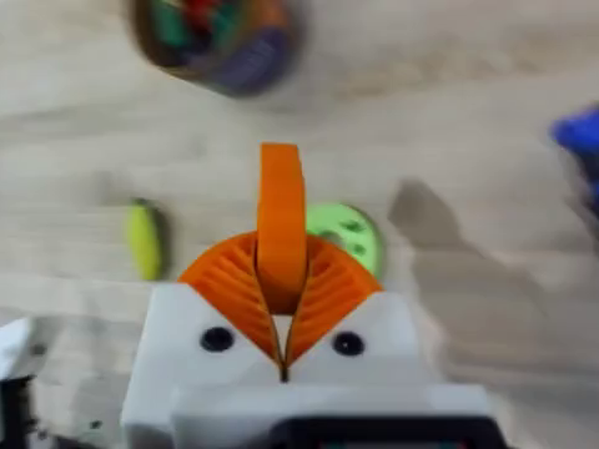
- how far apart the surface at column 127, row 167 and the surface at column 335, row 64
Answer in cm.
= 27.8
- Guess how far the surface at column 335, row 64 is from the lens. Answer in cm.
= 44.5
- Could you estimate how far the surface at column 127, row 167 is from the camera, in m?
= 0.546
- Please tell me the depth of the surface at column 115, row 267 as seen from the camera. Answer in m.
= 0.541
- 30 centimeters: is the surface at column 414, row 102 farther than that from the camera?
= Yes
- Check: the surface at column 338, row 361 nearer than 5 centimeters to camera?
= No
